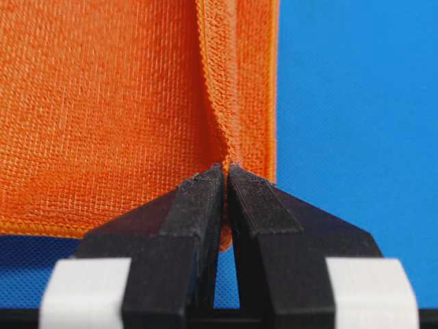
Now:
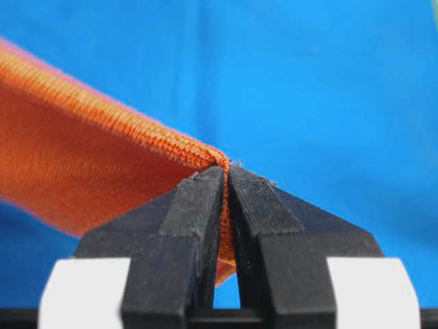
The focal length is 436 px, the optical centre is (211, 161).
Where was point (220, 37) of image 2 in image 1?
out of view
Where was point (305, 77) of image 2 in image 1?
out of view
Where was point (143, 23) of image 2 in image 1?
out of view
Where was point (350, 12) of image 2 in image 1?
out of view
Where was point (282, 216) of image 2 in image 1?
on the gripper
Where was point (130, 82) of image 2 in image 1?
out of view
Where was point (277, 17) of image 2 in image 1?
out of view
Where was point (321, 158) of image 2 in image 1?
out of view
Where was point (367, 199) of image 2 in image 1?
out of view
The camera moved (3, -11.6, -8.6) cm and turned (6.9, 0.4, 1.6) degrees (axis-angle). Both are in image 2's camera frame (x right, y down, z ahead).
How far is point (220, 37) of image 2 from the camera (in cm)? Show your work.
In image 1: out of view, so can't triangulate
Depth by eye ≈ 38.2 cm
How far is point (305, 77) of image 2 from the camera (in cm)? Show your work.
In image 1: out of view, so can't triangulate
Depth by eye ≈ 38.7 cm
